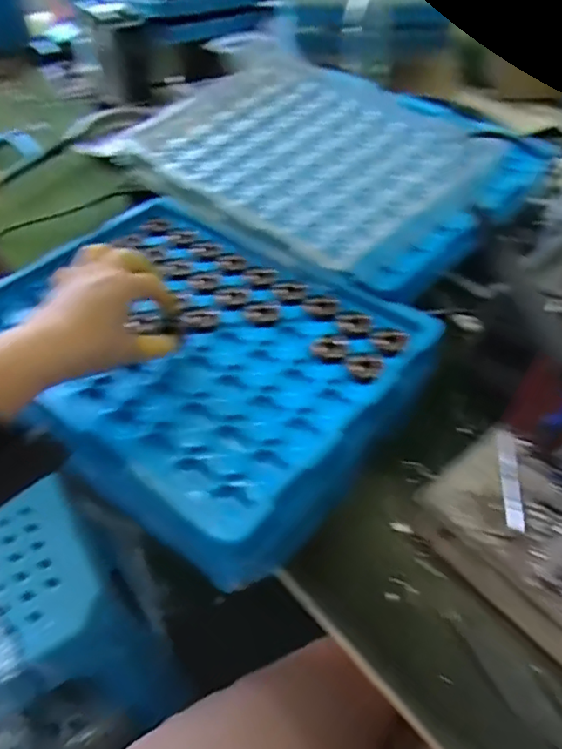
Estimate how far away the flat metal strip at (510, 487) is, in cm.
40.8
